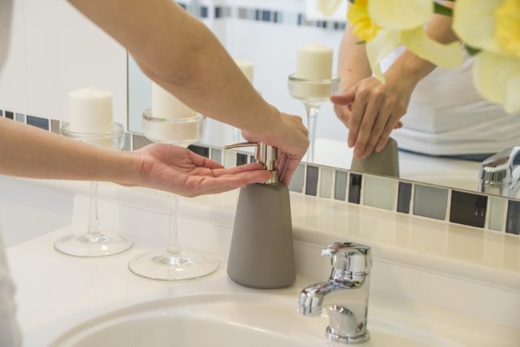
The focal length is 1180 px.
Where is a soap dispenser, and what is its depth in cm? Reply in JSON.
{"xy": [262, 230], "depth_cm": 140.9}
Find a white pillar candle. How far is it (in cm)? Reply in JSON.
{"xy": [171, 112], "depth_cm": 148.9}
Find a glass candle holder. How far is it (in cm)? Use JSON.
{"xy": [172, 253], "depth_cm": 151.6}
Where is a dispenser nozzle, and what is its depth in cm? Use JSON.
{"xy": [262, 156], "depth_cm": 141.1}
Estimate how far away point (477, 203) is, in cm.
147.2
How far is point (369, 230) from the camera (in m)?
1.47
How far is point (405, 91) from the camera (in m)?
1.47
